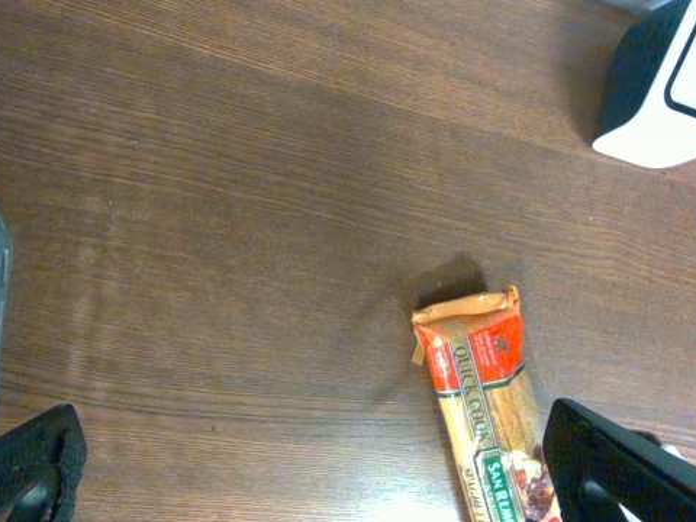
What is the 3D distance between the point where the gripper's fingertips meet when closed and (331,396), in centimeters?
29.2

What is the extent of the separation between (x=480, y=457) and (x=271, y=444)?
166mm

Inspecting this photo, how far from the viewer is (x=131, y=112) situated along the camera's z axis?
0.33 metres

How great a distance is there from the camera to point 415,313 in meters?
0.38

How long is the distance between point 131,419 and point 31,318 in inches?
3.96

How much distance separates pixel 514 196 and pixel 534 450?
0.21 metres

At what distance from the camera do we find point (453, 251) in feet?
1.34

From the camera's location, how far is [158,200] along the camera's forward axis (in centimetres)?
33.8

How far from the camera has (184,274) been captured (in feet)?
1.13

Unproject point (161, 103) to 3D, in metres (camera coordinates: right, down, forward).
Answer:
(-0.137, -0.116, 0.338)

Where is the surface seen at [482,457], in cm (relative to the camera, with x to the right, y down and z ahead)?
(10.6, 15.6, 37.9)

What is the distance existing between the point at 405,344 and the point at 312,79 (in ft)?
0.75

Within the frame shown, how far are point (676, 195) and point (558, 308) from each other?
173 mm

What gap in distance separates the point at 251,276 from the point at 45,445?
0.28 m

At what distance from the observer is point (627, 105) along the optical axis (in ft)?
1.35

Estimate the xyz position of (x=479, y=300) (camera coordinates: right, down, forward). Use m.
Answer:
(0.104, 0.032, 0.383)

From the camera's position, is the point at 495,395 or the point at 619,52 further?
the point at 619,52

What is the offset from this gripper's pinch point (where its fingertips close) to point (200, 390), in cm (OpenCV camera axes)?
(-10.4, 6.4, 25.2)

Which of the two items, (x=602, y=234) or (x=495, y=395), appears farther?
(x=602, y=234)

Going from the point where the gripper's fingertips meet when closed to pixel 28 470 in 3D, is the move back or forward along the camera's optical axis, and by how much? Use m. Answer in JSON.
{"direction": "back", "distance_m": 0.017}

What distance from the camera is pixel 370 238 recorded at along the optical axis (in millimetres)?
386

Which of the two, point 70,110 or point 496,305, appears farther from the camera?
point 496,305

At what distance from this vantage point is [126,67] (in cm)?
33.1

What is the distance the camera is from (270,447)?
1.192 feet

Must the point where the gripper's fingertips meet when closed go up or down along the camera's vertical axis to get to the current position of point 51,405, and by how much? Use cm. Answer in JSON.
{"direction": "down", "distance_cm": 6.8}

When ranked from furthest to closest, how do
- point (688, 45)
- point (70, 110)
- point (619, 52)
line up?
point (619, 52) → point (688, 45) → point (70, 110)

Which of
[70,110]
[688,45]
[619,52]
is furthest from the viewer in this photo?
[619,52]
